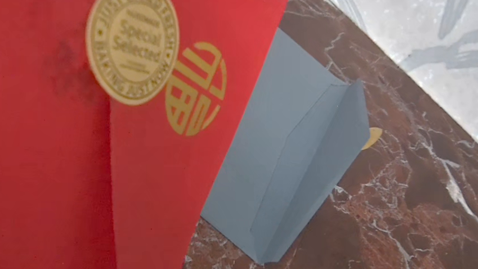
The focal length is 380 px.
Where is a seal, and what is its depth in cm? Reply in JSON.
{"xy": [132, 25], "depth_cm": 8.5}
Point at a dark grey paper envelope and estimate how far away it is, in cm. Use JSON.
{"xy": [304, 126], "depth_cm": 35.5}
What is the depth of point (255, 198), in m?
0.296
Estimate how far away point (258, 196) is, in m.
0.298
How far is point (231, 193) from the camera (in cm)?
28.9
